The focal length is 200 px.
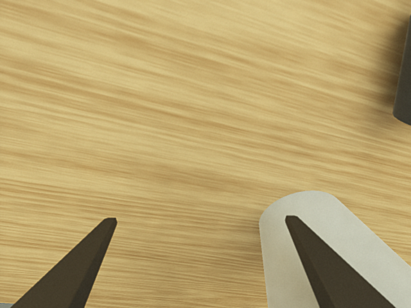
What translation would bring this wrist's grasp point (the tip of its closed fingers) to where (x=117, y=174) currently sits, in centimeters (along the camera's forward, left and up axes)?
(3.4, 5.4, 1.7)

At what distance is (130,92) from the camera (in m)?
0.096

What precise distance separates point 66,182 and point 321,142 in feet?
0.523

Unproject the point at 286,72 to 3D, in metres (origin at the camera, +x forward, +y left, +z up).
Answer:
(0.093, -0.038, 0.038)

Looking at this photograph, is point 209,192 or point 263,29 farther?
point 209,192

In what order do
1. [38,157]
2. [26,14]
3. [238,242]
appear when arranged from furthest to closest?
[238,242] > [38,157] > [26,14]

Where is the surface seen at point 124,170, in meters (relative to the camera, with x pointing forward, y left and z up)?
(0.123, 0.050, -0.011)

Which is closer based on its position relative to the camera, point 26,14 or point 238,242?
point 26,14

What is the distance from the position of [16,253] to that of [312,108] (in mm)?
254

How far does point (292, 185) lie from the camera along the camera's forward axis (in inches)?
5.32

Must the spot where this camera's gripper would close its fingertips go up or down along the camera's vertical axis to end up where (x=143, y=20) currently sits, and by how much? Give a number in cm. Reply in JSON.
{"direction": "up", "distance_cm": 8.3}

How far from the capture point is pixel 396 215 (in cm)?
15.7

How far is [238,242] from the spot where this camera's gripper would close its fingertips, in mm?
98

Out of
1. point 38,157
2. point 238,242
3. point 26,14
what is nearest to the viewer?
point 26,14

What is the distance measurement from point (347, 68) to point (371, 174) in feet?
0.258

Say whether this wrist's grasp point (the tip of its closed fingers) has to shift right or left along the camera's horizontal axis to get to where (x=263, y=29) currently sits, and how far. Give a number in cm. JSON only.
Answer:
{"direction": "right", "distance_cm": 2.6}

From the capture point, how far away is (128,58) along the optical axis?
0.088 metres

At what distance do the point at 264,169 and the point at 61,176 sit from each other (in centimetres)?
12.8

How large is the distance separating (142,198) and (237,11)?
0.394 feet

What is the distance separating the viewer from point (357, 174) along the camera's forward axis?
0.131m

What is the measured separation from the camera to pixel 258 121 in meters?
0.107

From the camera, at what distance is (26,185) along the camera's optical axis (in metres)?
0.128

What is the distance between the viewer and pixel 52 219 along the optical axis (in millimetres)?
147

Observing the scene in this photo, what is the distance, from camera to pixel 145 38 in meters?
0.084

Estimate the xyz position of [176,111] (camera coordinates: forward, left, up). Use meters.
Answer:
(0.102, 0.015, 0.022)

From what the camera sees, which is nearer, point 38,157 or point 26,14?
point 26,14
